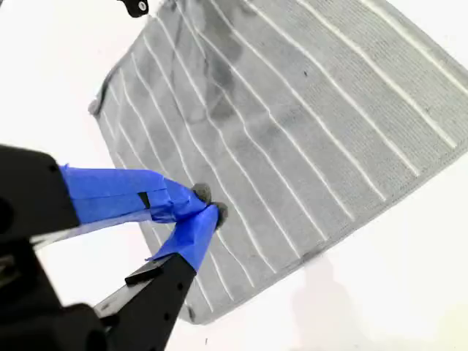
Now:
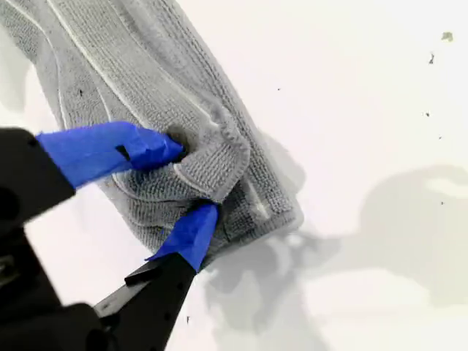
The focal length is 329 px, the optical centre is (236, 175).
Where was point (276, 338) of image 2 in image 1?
out of view
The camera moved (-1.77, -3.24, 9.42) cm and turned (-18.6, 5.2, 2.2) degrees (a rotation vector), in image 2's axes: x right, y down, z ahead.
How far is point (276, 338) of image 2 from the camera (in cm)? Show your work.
In image 1: out of view, so can't triangulate
Depth by eye: about 17.1 cm
